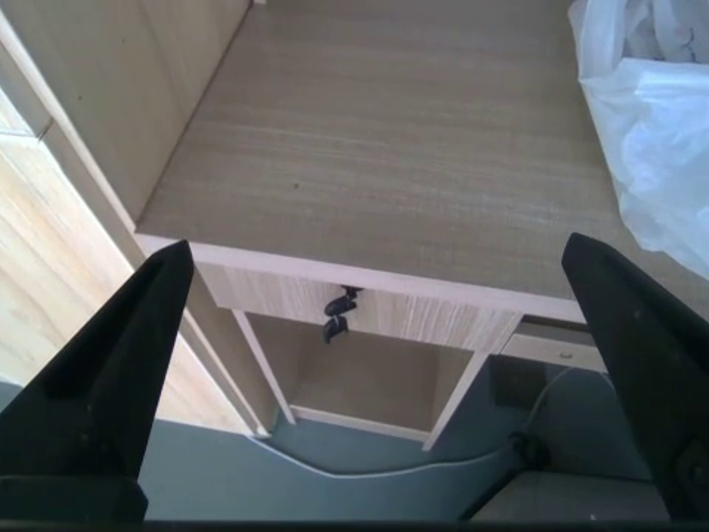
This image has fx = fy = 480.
the point at (x=523, y=74) or the point at (x=637, y=382) farther away ... The point at (x=523, y=74)
more remote of the shopping bag at (x=693, y=141) and the point at (x=220, y=101) ... The point at (x=220, y=101)
depth at the point at (x=554, y=70) ... 459 mm
the point at (x=553, y=176) camera depth ... 387 mm
the point at (x=439, y=107) distance from viewpoint ... 432 mm
the point at (x=375, y=152) depth ... 400 mm
Euclidean distance the point at (x=554, y=70) to the shopping bag at (x=693, y=141) ... 192 mm
the point at (x=637, y=382) → the point at (x=220, y=101) length ... 416 mm
